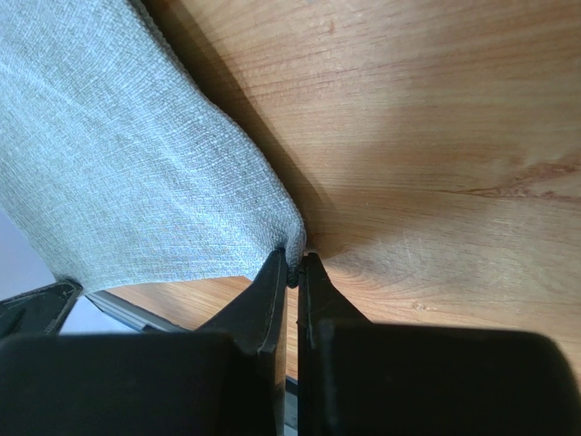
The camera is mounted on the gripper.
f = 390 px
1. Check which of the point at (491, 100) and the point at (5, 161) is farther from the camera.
point at (5, 161)
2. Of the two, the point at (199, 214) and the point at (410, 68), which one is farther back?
point at (199, 214)
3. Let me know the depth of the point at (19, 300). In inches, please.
10.6
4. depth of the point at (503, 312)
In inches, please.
4.5
